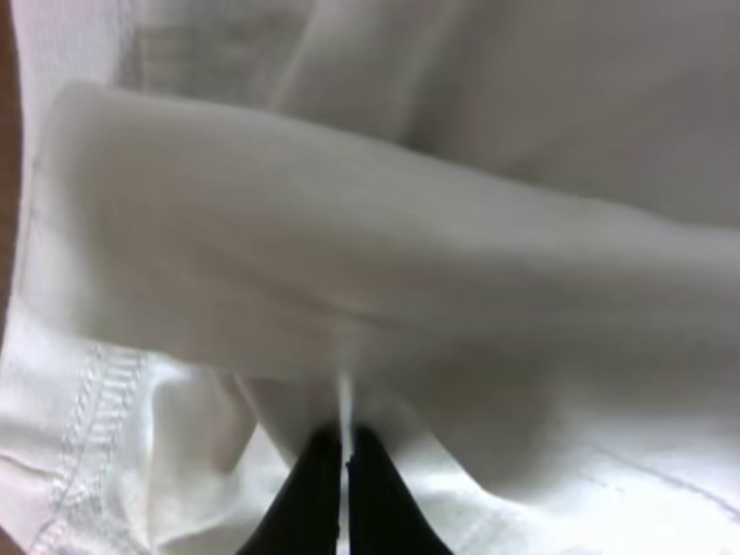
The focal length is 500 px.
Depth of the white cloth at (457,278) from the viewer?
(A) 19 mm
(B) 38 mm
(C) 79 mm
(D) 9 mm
C
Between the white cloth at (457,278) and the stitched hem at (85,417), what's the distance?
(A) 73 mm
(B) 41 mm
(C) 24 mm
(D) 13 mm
A
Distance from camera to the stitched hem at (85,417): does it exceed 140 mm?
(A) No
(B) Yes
A
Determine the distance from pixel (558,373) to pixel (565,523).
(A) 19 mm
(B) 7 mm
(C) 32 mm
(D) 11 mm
C
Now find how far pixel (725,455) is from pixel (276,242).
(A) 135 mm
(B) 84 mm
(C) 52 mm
B
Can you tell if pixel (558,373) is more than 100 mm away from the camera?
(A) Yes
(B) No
B
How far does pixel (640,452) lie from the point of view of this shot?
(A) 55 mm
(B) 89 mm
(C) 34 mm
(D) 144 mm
B
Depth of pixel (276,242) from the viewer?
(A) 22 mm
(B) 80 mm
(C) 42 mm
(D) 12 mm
B
